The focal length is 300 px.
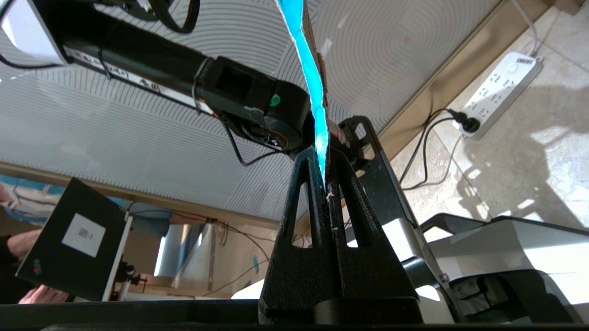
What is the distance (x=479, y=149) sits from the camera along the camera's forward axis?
823 millimetres

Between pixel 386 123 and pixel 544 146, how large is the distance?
17.76 inches

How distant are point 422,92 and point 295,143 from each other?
71.7cm

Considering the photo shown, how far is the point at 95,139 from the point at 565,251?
3.768 ft

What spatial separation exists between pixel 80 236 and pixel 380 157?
874 mm

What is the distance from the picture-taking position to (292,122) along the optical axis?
0.362 meters

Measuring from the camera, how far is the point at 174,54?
1.213 ft

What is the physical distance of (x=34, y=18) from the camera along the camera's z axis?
343 mm

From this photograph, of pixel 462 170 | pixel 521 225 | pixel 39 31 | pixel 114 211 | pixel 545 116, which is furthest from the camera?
pixel 114 211

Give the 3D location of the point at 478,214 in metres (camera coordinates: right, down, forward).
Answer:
(0.476, 0.127, 0.773)

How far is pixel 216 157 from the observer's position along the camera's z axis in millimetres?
1026

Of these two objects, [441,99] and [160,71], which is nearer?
[160,71]

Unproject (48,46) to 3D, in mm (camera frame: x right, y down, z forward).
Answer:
(-307, -148, 366)

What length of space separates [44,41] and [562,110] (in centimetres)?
96.8

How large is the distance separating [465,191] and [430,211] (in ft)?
0.408

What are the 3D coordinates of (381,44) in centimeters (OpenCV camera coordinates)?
(23.7, -33.7, 82.2)

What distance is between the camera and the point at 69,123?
88.7 centimetres

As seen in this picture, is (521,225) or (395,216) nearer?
(395,216)

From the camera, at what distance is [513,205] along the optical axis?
70.6 cm

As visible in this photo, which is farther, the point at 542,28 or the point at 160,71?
the point at 542,28

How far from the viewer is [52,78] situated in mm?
781

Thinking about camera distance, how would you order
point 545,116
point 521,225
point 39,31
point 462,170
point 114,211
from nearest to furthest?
point 39,31 < point 521,225 < point 545,116 < point 462,170 < point 114,211

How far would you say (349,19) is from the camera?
0.765 metres
